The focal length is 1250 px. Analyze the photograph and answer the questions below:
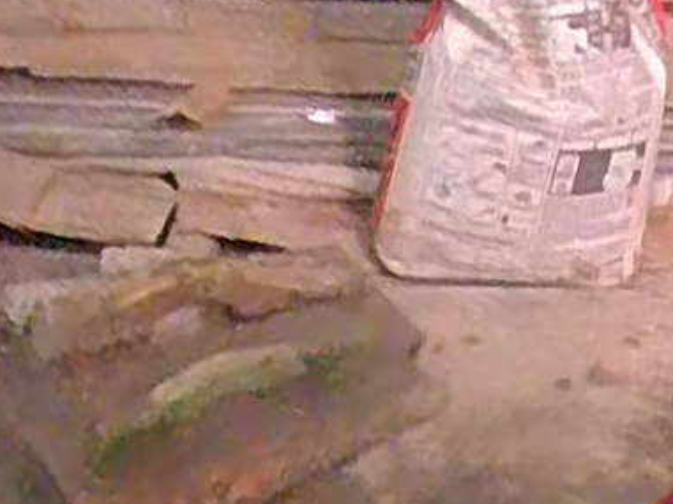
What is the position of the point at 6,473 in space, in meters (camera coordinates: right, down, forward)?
(-0.210, 0.141, 0.834)

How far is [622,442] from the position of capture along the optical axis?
2.933 ft

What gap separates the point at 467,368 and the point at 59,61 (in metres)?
0.554

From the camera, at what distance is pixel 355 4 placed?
1.185 meters

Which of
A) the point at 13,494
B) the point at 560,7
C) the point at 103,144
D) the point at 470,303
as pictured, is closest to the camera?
the point at 13,494

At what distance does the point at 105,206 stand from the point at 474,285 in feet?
1.090

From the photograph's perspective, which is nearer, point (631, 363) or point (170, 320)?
point (170, 320)

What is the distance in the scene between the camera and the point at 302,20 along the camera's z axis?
46.68 inches

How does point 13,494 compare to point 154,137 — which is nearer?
point 13,494

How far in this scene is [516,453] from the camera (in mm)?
886

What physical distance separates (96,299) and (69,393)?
6.6 cm

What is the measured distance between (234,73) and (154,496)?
0.530m

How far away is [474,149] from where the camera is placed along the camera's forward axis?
1003 mm

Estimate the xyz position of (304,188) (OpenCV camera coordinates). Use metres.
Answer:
(-0.028, -0.058, 1.144)

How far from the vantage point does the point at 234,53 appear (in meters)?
1.211

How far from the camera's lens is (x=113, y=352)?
835 millimetres

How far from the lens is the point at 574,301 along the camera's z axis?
3.473ft

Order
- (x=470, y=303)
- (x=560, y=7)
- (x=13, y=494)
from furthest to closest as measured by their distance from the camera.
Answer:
1. (x=470, y=303)
2. (x=560, y=7)
3. (x=13, y=494)

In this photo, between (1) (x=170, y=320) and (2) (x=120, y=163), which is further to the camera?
(2) (x=120, y=163)

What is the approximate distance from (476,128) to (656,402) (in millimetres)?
258

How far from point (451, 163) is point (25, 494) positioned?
415mm

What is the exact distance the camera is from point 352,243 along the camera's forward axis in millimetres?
1128

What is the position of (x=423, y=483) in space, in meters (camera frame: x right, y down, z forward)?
(0.059, 0.157, 0.848)
